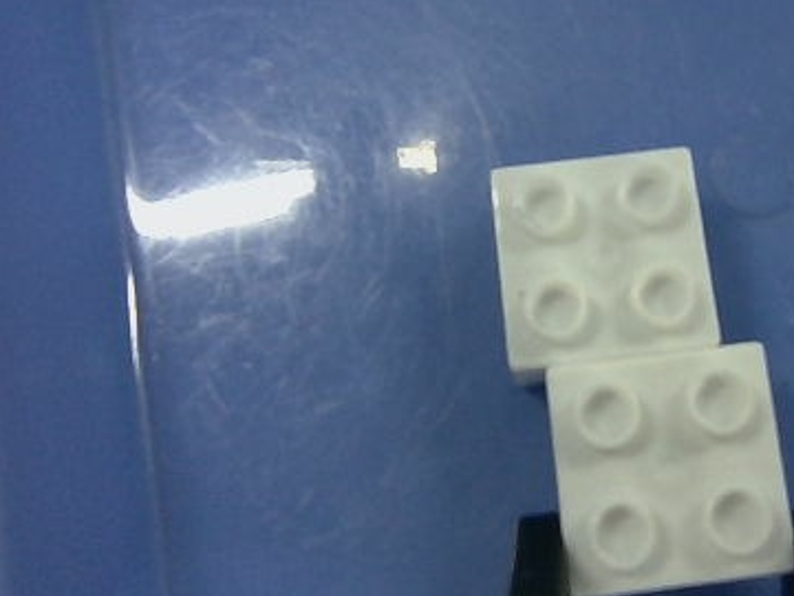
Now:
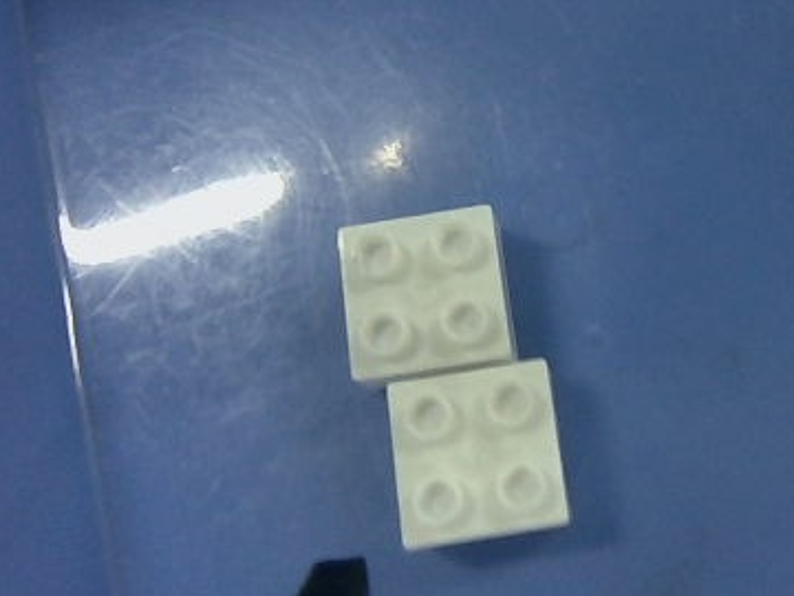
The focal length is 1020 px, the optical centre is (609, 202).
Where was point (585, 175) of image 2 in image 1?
[790, 125]
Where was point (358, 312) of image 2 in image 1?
[519, 279]
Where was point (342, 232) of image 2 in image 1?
[497, 174]
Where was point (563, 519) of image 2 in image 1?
[789, 567]
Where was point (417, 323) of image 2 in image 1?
[597, 296]
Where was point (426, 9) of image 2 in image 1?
out of view
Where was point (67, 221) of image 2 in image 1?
[130, 146]
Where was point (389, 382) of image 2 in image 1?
[552, 371]
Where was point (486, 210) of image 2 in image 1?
[684, 154]
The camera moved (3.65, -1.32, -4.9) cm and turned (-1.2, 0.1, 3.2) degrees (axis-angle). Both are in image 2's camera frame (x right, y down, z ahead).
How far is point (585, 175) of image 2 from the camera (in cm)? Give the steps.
Same point in image 1: (790, 125)
Lens distortion: small
Corrected for the turn = (790, 125) rotated by (1.2, -0.1, -3.2) degrees = (783, 94)
Disparity in x = 783 - 585 = 198 px
Pixels from centre = 783 - 609 = 174 px
Depth = (focal length * move right - pixels from centre * move ahead) / disparity = (1020 * 3.65 - 174 * (-4.9)) / 198 = (3723 - (-852.6)) / 198 = 4575.6 / 198 = 23.1 cm
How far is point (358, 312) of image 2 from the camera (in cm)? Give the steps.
Same point in image 1: (519, 279)
Lens distortion: small
Corrected for the turn = (519, 279) rotated by (1.2, -0.1, -3.2) degrees = (521, 263)
Disparity in x = 521 - 358 = 163 px
Pixels from centre = 521 - 609 = -88 px
Depth = (focal length * move right - pixels from centre * move ahead) / disparity = (1020 * 3.65 - (-88) * (-4.9)) / 163 = (3723 - 431.2) / 163 = 3291.8 / 163 = 20.2 cm
